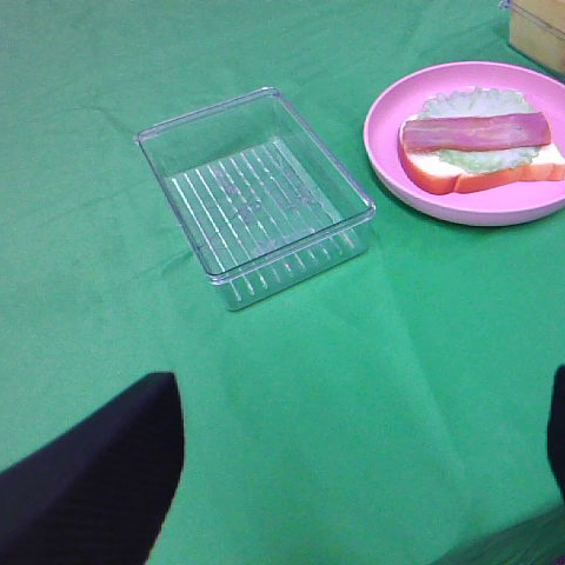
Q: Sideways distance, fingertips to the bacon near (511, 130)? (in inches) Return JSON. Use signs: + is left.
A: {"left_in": -5.3}
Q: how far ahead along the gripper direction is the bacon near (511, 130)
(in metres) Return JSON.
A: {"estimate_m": 0.415}
